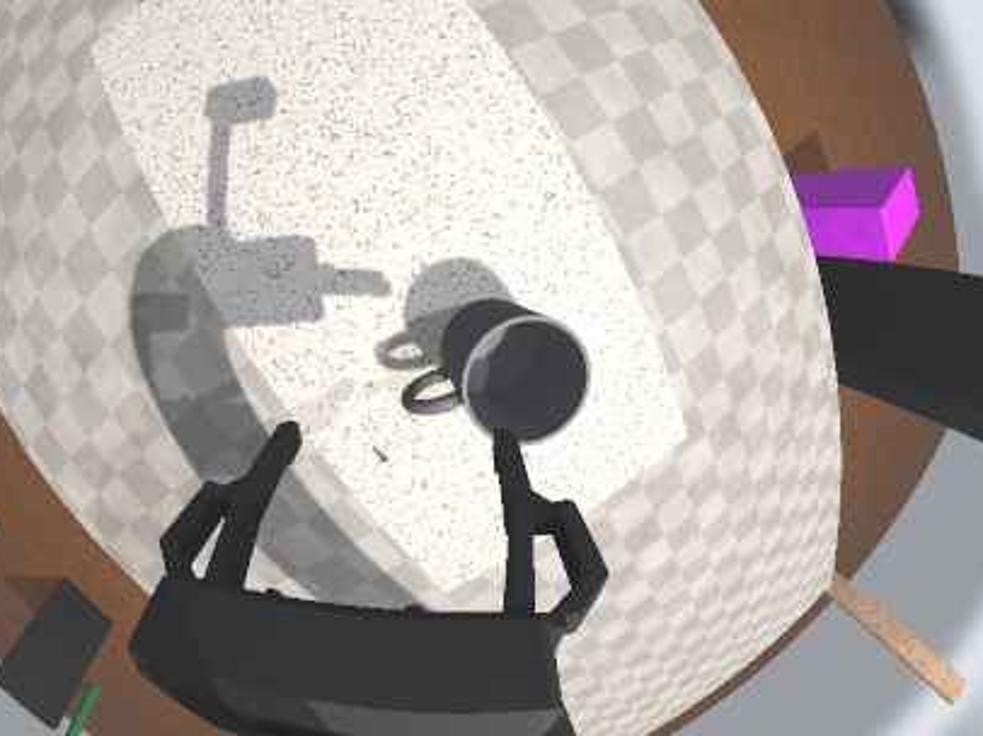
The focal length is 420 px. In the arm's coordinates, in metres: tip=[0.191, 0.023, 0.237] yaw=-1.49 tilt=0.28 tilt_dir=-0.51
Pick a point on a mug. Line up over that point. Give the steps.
Mug: at (507, 371)
Going straight down, the gripper lands at: (390, 354)
Gap right in the image ≈ 0.093 m
Gap up in the image ≈ -0.016 m
Image right, in the arm's axes = (cos(yaw), sin(yaw)) = (cos(-1.49), sin(-1.49)) = (0.081, -0.997)
Image up, in the arm's axes = (-sin(yaw), cos(yaw)) = (0.997, 0.081)
Move = gap right × image right + gap up × image up = 0.093 × (0.081, -0.997) + (-0.016) × (0.997, 0.081) = (-0.008, -0.094) m
Goal = tip + move = (0.191, 0.023) + (-0.008, -0.094) = (0.183, -0.071) m
Length of the move = √((-0.008)² + (-0.094)²) = 0.094 m
Already lined up (within 0.02 m)? 0.094 ≥ 0.02, so no
